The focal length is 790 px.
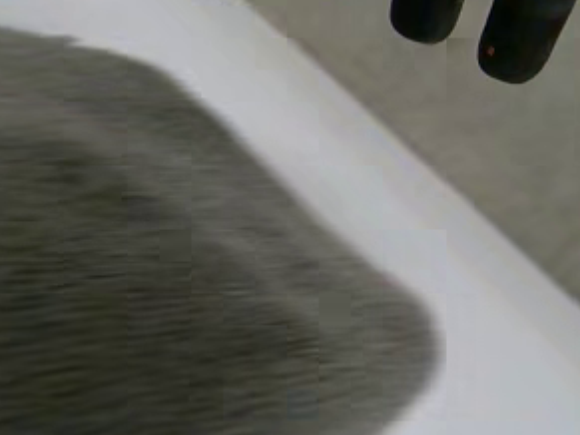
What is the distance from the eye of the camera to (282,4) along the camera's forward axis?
857 millimetres

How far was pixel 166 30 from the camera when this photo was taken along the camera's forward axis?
1.845ft

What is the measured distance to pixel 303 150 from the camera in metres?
0.53

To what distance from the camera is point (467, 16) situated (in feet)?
2.46

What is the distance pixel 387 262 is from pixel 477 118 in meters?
0.33

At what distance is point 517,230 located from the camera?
723mm

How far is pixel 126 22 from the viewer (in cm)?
51.6

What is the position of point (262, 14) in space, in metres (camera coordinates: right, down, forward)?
(-0.032, -0.220, 0.869)

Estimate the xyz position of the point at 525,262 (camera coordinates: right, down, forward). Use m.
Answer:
(0.195, 0.038, 0.690)

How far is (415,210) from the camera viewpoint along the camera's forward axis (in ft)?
1.95

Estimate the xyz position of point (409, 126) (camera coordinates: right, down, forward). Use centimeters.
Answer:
(11.2, -8.6, 77.9)

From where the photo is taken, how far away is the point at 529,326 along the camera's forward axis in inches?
21.07

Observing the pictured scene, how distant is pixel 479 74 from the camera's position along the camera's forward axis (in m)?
0.74
